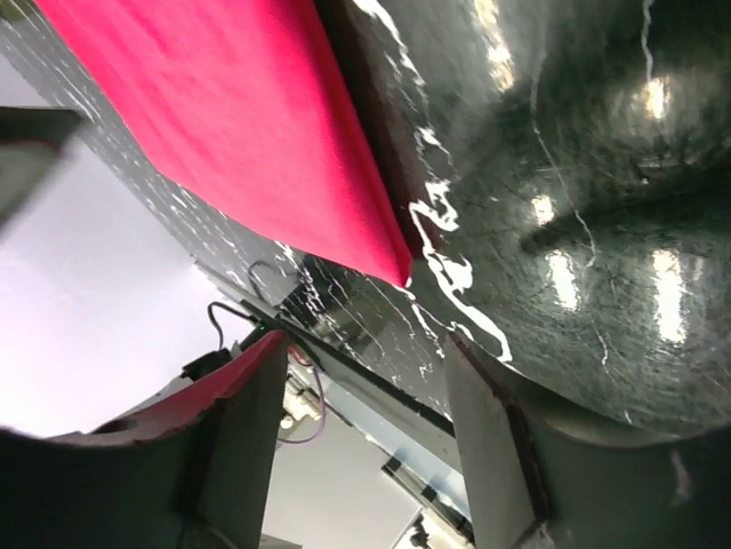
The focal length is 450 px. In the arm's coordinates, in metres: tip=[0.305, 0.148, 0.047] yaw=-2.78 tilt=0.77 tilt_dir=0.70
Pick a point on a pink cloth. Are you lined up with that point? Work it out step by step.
Pink cloth: pixel (226, 88)
Where the gripper would land if it went straight down: (442, 256)
Gap right in the picture: about -0.082 m
Gap up in the picture: about 0.040 m
Picture right, in the arm's axes = (cos(yaw), sin(yaw)) = (cos(-2.78), sin(-2.78)) = (-0.935, -0.354)
Picture up, in the arm's axes = (-sin(yaw), cos(yaw)) = (0.354, -0.935)
Move = gap right * picture right + gap up * picture up = -0.082 * (-0.935, -0.354) + 0.040 * (0.354, -0.935) = (0.091, -0.008) m
Target = tip + move = (0.305, 0.148) + (0.091, -0.008) = (0.396, 0.140) m
Length of the move = sqrt(0.091^2 + (-0.008)^2) = 0.091 m
Lined up (within 0.02 m)? 0.091 >= 0.02, so no
